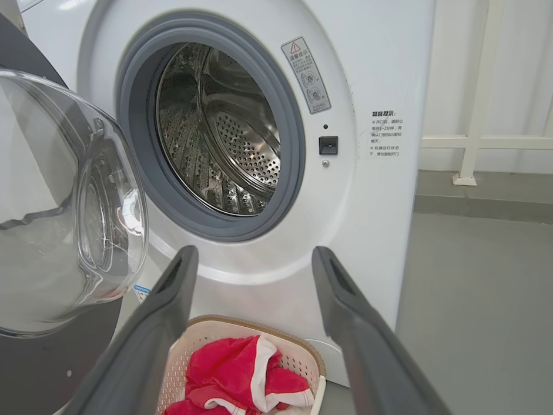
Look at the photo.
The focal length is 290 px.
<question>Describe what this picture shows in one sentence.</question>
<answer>A gripper is in front of a white front-loading washing machine with its door open, above a basket holding red and white fabric.</answer>
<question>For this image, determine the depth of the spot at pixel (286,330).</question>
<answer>52.9 cm.</answer>
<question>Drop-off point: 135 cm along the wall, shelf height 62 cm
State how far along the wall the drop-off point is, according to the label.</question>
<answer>135 cm</answer>
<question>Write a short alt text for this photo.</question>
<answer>Open washing machine and laundry basket</answer>
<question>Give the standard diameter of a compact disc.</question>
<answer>12 cm</answer>
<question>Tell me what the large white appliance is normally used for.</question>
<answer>Washing clothes</answer>
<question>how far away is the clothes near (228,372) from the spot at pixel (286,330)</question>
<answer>13.1 cm.</answer>
